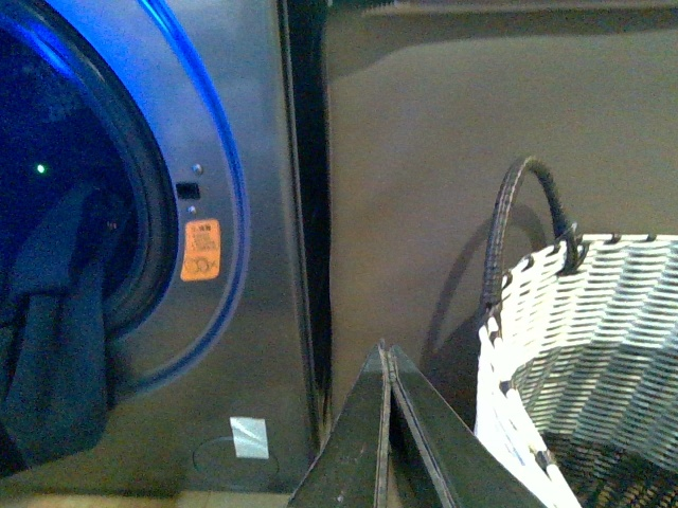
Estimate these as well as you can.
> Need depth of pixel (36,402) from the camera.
Maybe 45.1 cm.
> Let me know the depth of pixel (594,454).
Roughly 48.0 cm from the viewpoint.
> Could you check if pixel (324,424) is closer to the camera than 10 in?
no
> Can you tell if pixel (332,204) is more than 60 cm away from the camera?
no
